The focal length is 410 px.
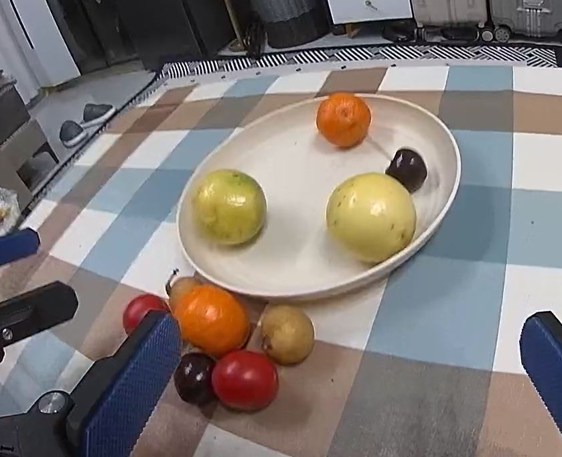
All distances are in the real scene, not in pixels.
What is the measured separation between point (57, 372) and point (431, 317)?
0.259 meters

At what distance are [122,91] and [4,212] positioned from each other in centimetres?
171.8

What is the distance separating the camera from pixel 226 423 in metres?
0.198

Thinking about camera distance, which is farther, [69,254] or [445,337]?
[69,254]

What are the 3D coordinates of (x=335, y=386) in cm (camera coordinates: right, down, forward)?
(2.5, 7.9, 19.4)

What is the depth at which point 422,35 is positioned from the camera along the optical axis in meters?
1.413

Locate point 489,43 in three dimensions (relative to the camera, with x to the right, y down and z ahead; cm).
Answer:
(75.5, -68.6, 126.8)

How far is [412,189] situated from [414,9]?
1.435 metres

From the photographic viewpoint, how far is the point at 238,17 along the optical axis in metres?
1.868

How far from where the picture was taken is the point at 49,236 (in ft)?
1.288

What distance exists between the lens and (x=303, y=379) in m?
0.202

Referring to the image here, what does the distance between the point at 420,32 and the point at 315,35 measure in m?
0.503

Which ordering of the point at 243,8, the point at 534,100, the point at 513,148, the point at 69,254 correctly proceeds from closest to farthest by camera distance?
the point at 513,148 → the point at 534,100 → the point at 69,254 → the point at 243,8

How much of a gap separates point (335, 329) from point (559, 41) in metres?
1.520

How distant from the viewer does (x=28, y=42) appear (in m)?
2.627

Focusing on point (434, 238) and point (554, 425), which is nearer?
point (554, 425)

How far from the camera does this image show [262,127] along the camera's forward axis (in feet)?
1.131

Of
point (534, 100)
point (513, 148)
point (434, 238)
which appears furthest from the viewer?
point (534, 100)

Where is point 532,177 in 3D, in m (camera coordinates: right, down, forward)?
(0.167, -0.033, 0.237)

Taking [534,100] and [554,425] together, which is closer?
[554,425]

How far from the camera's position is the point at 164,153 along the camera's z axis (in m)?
0.421

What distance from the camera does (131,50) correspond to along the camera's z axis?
2.284 meters

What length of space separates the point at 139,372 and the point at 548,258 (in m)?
0.210
